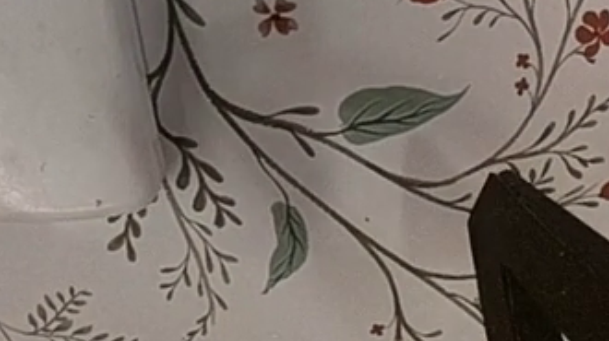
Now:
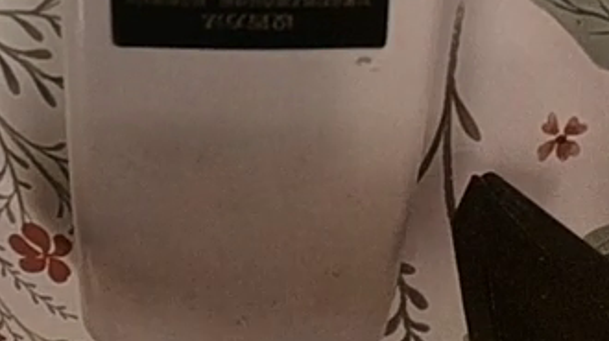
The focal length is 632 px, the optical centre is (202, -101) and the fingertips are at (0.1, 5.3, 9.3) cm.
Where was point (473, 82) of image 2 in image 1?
out of view
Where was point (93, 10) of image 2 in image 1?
out of view
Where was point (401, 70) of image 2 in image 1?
out of view
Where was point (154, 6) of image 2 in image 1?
out of view
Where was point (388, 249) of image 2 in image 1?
[118, 91]
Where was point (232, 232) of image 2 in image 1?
[16, 90]
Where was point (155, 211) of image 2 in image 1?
out of view
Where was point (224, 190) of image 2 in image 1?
[3, 57]
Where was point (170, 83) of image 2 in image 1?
out of view
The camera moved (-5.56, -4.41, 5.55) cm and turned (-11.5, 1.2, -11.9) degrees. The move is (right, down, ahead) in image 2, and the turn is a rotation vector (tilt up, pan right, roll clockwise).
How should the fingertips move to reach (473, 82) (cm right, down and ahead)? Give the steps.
Match in image 1: out of view, so can't triangulate
Estimated depth ≈ 9.9 cm
Right of the camera ≈ 4.7 cm
Down from the camera ≈ 3.2 cm
From the fingertips = (right, down, depth) - fingertips = (4.7, 3.2, 9.9) - (0.1, 5.3, 9.3) = (4.6, -2.1, 0.6) cm
Would closing now pinch that exact spot? maybe
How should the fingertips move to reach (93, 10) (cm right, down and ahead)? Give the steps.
Match in image 1: out of view, so can't triangulate
Estimated depth ≈ 8.3 cm
Right of the camera = (x - centre x) * depth / focal length = (93 - 202) * 8.3 / 632 = -1.4 cm
Down from the camera = (y - centre y) * depth / focal length = (10 - (-101)) * 8.3 / 632 = 1.5 cm
From the fingertips = (right, down, depth) - fingertips = (-1.4, 1.5, 8.3) - (0.1, 5.3, 9.3) = (-1.5, -3.8, -1.0) cm
Would closing now pinch that exact spot? no
